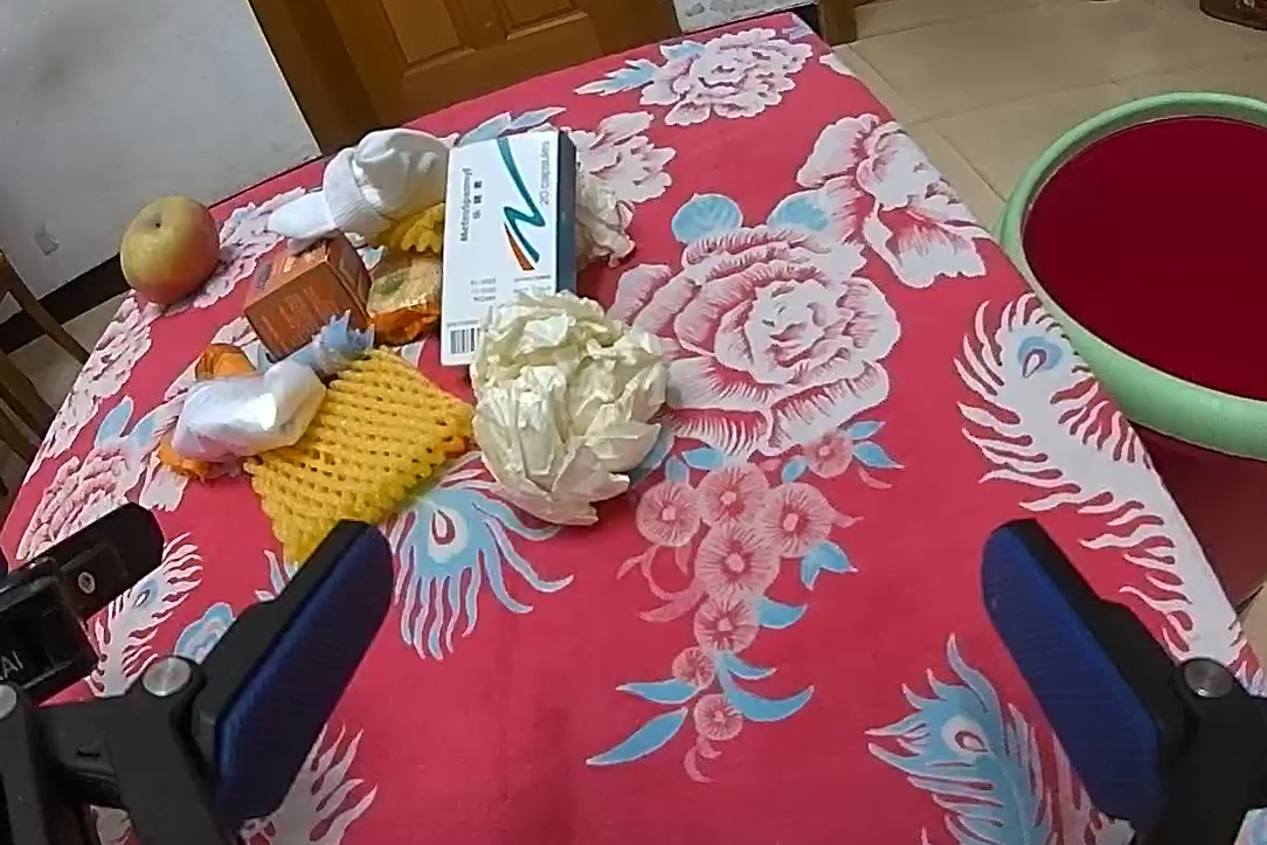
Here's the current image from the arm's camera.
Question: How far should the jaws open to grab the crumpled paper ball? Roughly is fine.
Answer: About 6 cm.

